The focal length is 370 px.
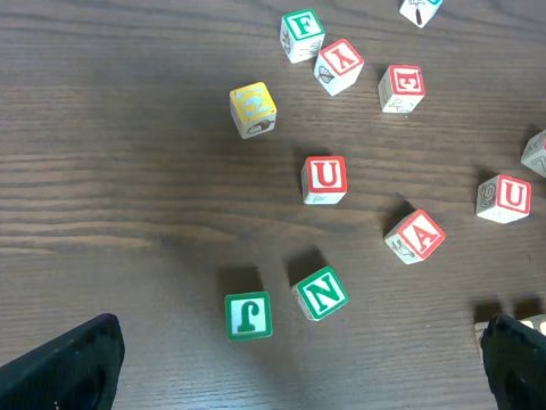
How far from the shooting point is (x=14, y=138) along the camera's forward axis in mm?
309

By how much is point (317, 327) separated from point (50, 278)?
20.1 cm

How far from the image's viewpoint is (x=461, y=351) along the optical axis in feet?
0.934

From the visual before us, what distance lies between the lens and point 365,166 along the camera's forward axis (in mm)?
323

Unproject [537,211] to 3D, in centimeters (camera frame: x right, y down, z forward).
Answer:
(24.5, 0.6, 32.3)

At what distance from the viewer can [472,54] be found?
0.368 metres

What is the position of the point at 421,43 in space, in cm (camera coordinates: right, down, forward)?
(15.2, -16.5, 36.6)

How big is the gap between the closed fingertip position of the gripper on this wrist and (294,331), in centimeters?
19.6

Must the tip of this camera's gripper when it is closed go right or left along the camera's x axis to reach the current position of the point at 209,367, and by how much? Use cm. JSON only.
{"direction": "left", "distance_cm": 5.1}

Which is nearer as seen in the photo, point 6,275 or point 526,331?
point 526,331

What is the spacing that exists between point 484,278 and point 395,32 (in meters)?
0.253

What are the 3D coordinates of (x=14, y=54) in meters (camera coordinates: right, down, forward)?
(-0.221, -0.129, 0.330)

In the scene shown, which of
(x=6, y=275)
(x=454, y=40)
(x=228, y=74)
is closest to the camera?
(x=6, y=275)

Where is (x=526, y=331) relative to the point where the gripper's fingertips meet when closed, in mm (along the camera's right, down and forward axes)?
(49, -6, -19)

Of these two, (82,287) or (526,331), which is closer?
(526,331)

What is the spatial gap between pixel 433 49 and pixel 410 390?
0.320m

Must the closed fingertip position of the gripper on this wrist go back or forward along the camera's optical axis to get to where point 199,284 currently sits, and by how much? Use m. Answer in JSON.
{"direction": "forward", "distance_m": 0.191}

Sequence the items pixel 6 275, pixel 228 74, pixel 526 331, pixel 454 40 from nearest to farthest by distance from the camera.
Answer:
pixel 526 331, pixel 6 275, pixel 228 74, pixel 454 40

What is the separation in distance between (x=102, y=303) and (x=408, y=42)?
36.4cm

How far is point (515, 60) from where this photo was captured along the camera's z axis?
0.370 m

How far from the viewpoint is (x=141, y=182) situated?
0.306 metres

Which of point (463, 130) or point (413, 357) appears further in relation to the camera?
point (463, 130)

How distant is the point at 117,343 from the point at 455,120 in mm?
347

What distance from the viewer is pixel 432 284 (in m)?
0.298

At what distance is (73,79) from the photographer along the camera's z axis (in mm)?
327

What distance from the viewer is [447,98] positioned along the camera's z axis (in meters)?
0.350

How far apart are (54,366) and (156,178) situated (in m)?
0.242
